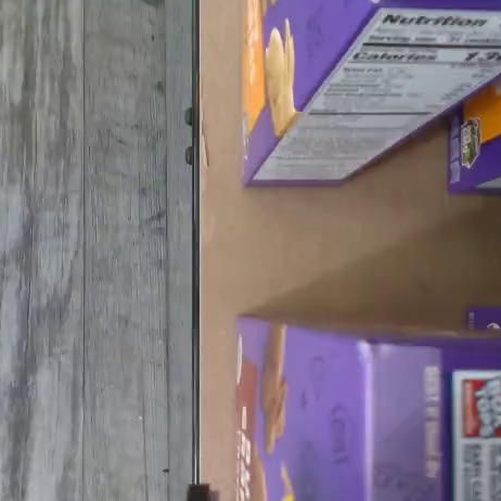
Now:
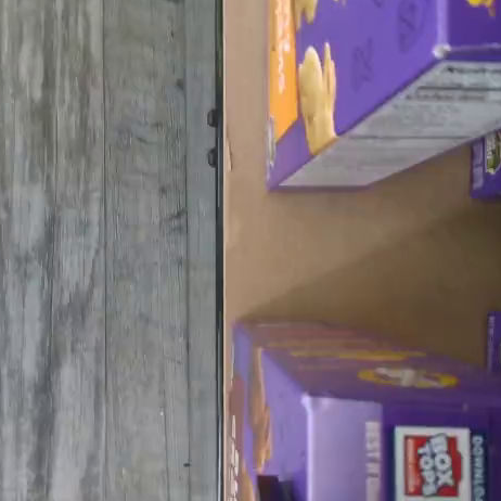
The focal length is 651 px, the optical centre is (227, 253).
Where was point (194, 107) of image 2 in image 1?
[174, 110]
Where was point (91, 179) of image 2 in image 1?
[70, 180]
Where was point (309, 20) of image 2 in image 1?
[273, 1]
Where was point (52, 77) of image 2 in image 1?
[32, 79]
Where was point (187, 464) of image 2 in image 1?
[166, 470]
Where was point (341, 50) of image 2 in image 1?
[298, 23]
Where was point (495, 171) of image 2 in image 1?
[471, 164]
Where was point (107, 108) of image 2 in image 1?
[87, 110]
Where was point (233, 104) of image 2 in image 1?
[209, 101]
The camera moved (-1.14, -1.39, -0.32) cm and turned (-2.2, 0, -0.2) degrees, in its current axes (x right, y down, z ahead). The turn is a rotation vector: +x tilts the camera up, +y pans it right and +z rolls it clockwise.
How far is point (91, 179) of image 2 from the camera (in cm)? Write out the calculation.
In image 1: (70, 180)
Lens distortion: small
Corrected for the turn = (70, 180) rotated by (2.2, 0, 0.2) degrees = (70, 154)
Parallax in y = 154 - 179 = -25 px
Pixels from centre = 154 - 253 = -99 px
Depth = (focal length * move down - pixels from centre * move ahead) / parallax = (651 * (-1.39) - (-99) * (-0.32)) / (-25) = (-904.89 - 31.68) / (-25) = -936.57 / (-25) = 37.5 cm
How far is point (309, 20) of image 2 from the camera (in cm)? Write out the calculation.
In image 1: (273, 1)
Lens distortion: small
Corrected for the turn = (273, 1) rotated by (2.2, 0, 0.2) degrees = (275, -28)
Parallax in y = -28 - 20 = -48 px
Pixels from centre = -28 - 253 = -281 px
Depth = (focal length * move down - pixels from centre * move ahead) / parallax = (651 * (-1.39) - (-281) * (-0.32)) / (-48) = (-904.89 - 89.92) / (-48) = -994.81 / (-48) = 20.7 cm
